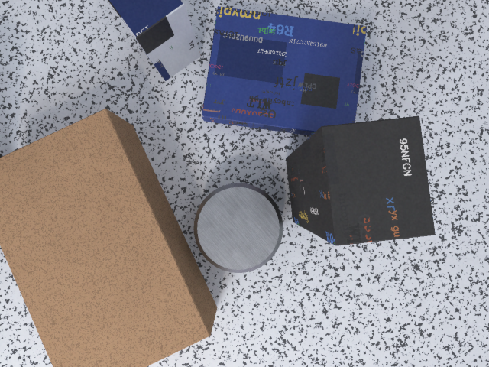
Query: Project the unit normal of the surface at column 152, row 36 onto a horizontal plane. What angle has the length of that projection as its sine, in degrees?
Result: Approximately 90 degrees
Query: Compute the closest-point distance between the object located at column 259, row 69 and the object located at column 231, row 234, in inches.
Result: Approximately 2.4 in
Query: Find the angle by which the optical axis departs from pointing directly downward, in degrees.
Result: Approximately 2 degrees
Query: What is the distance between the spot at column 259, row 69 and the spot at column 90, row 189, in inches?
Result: Approximately 7.7 in
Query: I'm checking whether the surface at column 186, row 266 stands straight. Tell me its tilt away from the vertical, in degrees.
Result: Approximately 0 degrees
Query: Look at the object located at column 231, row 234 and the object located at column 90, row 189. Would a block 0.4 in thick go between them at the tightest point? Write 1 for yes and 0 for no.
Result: 1
